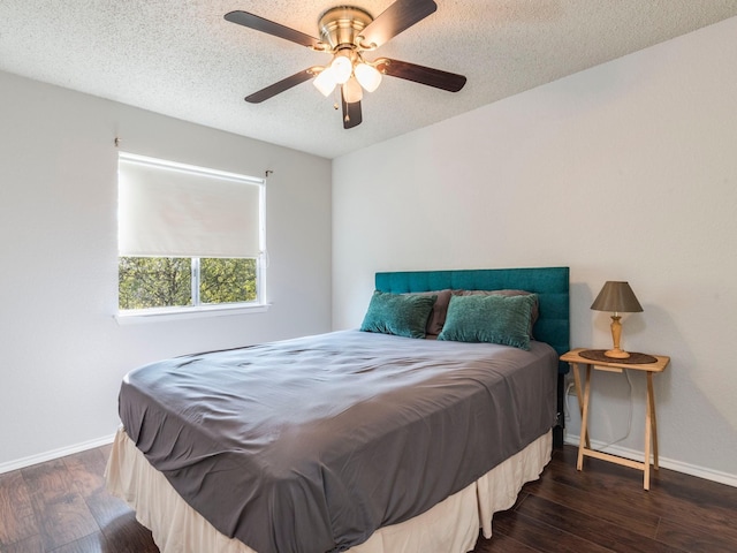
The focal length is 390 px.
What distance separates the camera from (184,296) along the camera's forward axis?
3469 mm

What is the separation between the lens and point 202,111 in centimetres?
316

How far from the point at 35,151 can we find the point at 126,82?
2.53 feet

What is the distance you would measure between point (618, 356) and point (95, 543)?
286cm

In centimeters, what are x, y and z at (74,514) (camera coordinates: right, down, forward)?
(-150, 121, 197)

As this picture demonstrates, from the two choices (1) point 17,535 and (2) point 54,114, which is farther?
(2) point 54,114

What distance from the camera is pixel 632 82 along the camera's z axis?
246 centimetres

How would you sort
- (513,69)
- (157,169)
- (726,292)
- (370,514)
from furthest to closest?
(157,169)
(513,69)
(726,292)
(370,514)

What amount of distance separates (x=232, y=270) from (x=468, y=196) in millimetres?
2310

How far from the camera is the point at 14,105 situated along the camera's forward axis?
257 centimetres

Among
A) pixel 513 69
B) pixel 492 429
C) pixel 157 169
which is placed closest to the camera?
pixel 492 429

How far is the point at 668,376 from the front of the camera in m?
2.34

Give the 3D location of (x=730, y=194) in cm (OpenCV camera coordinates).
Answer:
(200, -45, 214)

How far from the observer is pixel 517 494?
2041mm

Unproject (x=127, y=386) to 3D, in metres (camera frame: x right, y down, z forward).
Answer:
(-1.20, 0.54, 1.92)

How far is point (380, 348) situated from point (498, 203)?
5.05 feet

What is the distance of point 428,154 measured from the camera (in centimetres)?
354

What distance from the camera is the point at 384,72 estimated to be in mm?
2010

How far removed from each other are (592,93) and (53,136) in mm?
3726

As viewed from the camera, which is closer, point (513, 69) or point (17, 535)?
point (17, 535)

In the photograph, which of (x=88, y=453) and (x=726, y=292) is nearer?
(x=726, y=292)

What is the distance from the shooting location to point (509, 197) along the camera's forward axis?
302cm

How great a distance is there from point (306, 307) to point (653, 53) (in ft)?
11.5
